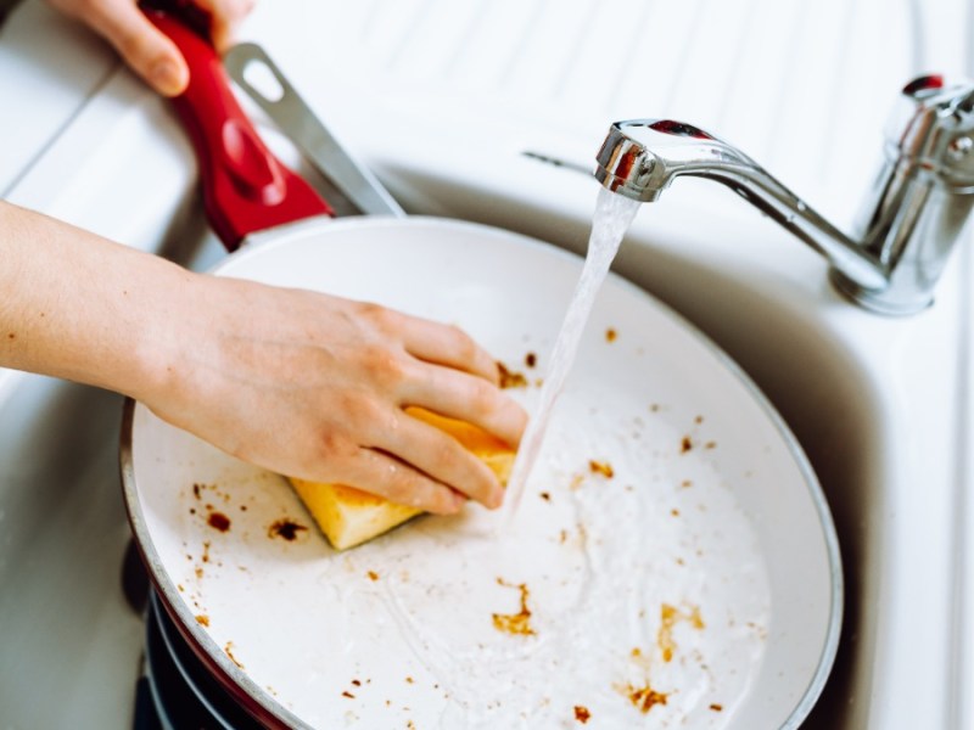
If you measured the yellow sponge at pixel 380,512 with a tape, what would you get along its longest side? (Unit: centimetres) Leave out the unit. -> 8.3
